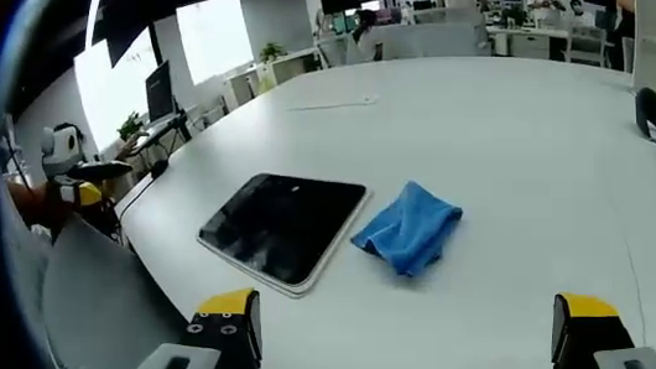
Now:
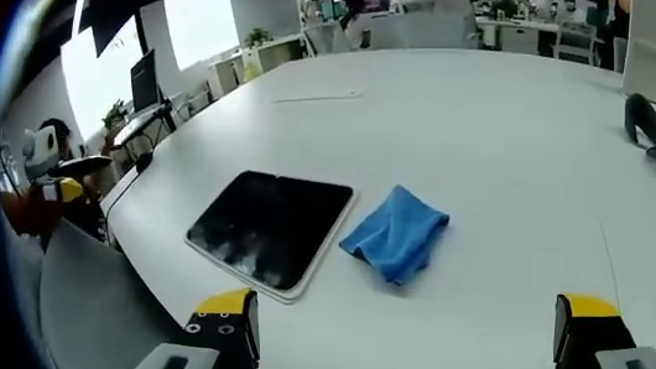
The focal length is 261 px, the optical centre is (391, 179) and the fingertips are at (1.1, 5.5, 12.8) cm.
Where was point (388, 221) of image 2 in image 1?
[400, 217]
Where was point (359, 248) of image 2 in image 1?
[370, 240]
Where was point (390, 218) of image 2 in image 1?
[402, 213]
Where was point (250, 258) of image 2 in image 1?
[261, 254]
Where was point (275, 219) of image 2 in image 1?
[286, 218]
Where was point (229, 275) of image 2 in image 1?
[239, 271]
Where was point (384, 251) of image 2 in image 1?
[395, 243]
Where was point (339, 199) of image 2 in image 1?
[352, 197]
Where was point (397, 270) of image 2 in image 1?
[409, 261]
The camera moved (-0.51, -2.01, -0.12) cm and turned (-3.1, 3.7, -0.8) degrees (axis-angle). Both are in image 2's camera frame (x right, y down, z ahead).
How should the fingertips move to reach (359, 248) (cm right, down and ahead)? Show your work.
Match in image 1: (370, 240)
Lens distortion: small
Corrected for the turn = (370, 240) rotated by (3.1, -3.7, 0.8) degrees = (352, 225)
Shift in y = 225 - 248 = -23 px
Pixels from centre = 225 - 179 = 46 px
Depth = (focal length * move down - pixels from centre * move ahead) / shift = (261 * (-2.01) - 46 * (-0.12)) / (-23) = (-524.61 - (-5.52)) / (-23) = -519.09 / (-23) = 22.6 cm
Right of the camera = (x - centre x) * depth / focal length = (359 - 391) * 22.6 / 261 = -2.8 cm
Down from the camera = (y - centre y) * depth / focal length = (248 - 179) * 22.6 / 261 = 6.0 cm
From the fingertips = (right, down, depth) - fingertips = (-2.8, 6.0, 22.6) - (1.1, 5.5, 12.8) = (-3.9, 0.5, 9.8) cm
Would the fingertips close on that exact spot? no
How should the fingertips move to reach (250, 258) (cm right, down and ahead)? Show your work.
Match in image 1: (261, 254)
Lens distortion: too large to triangulate
Depth by eye: about 25.1 cm
Right of the camera: about -15.7 cm
Down from the camera: about 8.8 cm
From the fingertips = (right, down, depth) - fingertips = (-15.7, 8.8, 25.1) - (1.1, 5.5, 12.8) = (-16.8, 3.3, 12.3) cm
Would the fingertips close on that exact spot? no
